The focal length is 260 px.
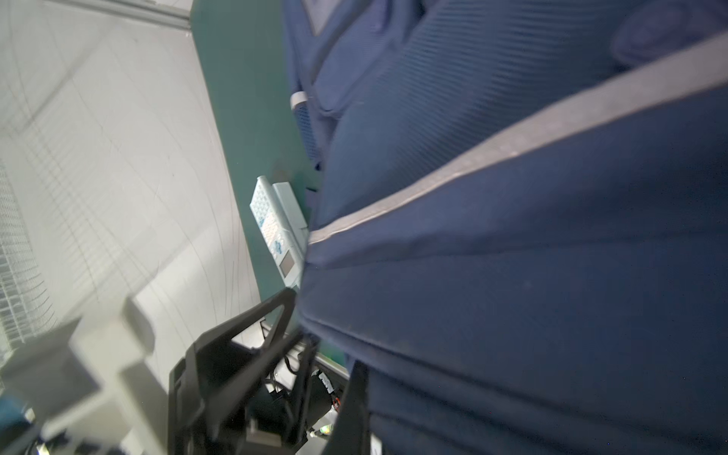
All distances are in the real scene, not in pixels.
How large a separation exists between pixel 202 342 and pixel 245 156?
0.433 meters

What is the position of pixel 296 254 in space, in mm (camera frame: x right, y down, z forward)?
(-110, 47, 381)

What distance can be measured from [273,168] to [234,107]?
0.182 meters

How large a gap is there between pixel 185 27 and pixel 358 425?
827mm

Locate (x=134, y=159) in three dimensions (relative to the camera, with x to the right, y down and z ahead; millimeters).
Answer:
(-491, -121, 530)

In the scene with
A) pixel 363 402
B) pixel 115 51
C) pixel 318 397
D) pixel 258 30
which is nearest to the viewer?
pixel 363 402

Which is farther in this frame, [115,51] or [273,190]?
[115,51]

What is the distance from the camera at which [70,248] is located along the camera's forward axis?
0.467 m

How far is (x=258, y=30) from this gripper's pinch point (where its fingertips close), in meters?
0.467

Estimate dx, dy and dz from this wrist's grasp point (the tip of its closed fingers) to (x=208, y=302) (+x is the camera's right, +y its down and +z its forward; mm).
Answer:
(-385, 131, 514)

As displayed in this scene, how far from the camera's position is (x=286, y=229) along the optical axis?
1.262ft

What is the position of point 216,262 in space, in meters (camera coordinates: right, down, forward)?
(-0.377, 0.094, 0.625)

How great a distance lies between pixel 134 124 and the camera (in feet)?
1.745

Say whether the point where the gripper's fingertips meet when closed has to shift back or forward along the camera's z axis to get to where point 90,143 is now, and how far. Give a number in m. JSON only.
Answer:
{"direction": "forward", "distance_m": 0.394}

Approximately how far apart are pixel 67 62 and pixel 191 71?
19.7cm

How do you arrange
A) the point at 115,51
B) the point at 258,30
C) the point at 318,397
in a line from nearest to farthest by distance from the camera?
the point at 258,30, the point at 318,397, the point at 115,51

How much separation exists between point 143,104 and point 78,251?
0.980ft

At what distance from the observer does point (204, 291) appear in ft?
1.978

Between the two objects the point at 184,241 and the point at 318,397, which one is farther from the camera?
the point at 184,241

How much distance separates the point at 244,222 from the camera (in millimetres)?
617

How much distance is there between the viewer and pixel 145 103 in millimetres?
544

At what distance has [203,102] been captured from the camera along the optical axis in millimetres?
616

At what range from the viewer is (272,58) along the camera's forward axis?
0.376 metres

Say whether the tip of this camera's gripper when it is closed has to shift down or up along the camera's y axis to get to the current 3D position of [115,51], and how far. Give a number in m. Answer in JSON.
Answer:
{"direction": "up", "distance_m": 0.372}

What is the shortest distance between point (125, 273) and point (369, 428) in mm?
669

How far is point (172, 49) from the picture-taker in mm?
578
